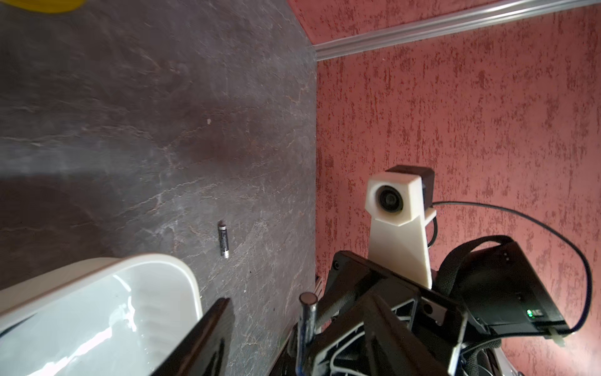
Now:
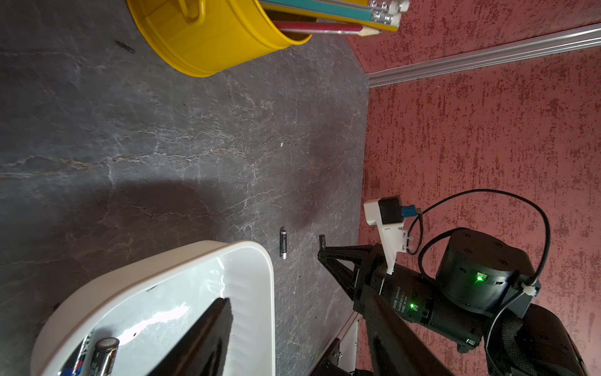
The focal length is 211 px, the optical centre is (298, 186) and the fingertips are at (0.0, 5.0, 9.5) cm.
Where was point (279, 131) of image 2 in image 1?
[202, 104]
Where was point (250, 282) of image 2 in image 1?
[169, 301]
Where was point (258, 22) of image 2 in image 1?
out of view
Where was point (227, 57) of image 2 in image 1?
out of view
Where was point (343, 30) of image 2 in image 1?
out of view
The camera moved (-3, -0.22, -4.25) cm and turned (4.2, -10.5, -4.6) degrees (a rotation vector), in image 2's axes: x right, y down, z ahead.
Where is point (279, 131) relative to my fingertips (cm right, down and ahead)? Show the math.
In image 1: (202, 104)
Lens distortion: small
With the camera's turn undone = (202, 104) rotated by (-4.2, 10.5, 4.6) degrees = (253, 120)
Disparity in x = 253 - 279 = -26 px
Pixels from centre = 253 - 298 = -45 px
Depth = (focal length · move right - pixels from centre · move ahead) / disparity = (211 · (-3) - (-45) · (-4.25)) / (-26) = (-633 - 191.25) / (-26) = -824.25 / (-26) = 31.7 cm
Right of the camera ≈ -2.9 cm
Down from the camera ≈ -7.7 cm
From the fingertips = (right, down, depth) - fingertips = (-2.9, -7.7, 31.7) - (0.0, 5.0, 9.5) = (-2.9, -12.7, 22.2) cm
Between the fingers? no
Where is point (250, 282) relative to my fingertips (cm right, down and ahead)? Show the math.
In image 1: (169, 301)
Lens distortion: small
With the camera's turn undone = (169, 301) rotated by (-4.2, 10.5, 4.6) degrees = (205, 301)
Disparity in x = 205 - 250 = -45 px
Pixels from centre = 205 - 298 = -93 px
Depth = (focal length · move right - pixels from centre · move ahead) / disparity = (211 · (-3) - (-93) · (-4.25)) / (-45) = (-633 - 395.25) / (-45) = -1028.25 / (-45) = 22.9 cm
Right of the camera ≈ -5.2 cm
Down from the camera ≈ 9.7 cm
From the fingertips = (right, down, depth) - fingertips = (-5.2, 9.7, 22.9) - (0.0, 5.0, 9.5) = (-5.2, 4.7, 13.4) cm
Between the fingers? no
